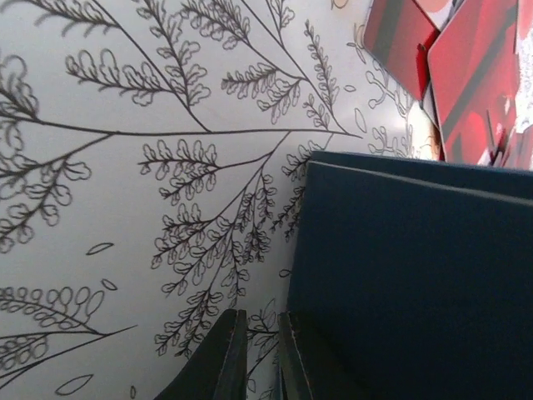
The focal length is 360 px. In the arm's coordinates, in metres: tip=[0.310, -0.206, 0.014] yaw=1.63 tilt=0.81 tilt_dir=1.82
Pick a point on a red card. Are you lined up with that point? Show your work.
Red card: at (401, 32)
Going straight down, the gripper lands at: (245, 317)
Offset right in the picture ≈ 0.075 m
Offset up in the picture ≈ 0.079 m
Picture right, in the arm's axes = (cos(yaw), sin(yaw)) = (cos(1.63), sin(1.63)) = (-0.059, 0.998)
Picture up, in the arm's axes = (-sin(yaw), cos(yaw)) = (-0.998, -0.059)
Move = offset right * picture right + offset up * picture up = 0.075 * (-0.059, 0.998) + 0.079 * (-0.998, -0.059) = (-0.083, 0.070) m
Goal = tip + move = (0.310, -0.206) + (-0.083, 0.070) = (0.227, -0.136) m
Length of the move = sqrt((-0.083)^2 + 0.070^2) = 0.109 m
Lined up (within 0.02 m)? 0.109 >= 0.02, so no
